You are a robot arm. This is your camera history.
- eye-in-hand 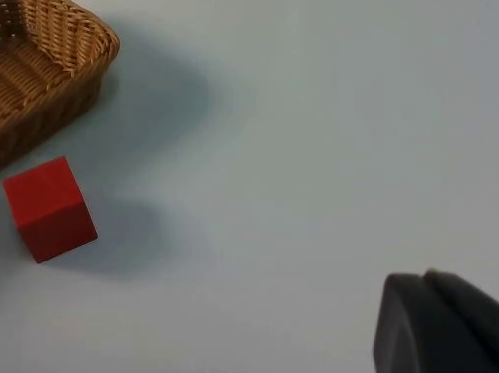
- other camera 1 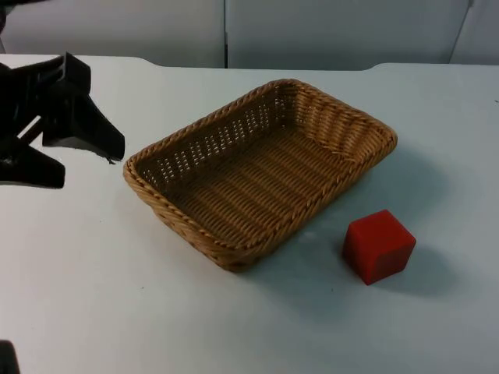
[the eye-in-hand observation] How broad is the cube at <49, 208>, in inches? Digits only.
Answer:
1.9
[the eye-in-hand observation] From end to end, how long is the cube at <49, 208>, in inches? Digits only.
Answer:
2.7
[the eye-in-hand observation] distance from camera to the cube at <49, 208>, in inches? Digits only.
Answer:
16.3
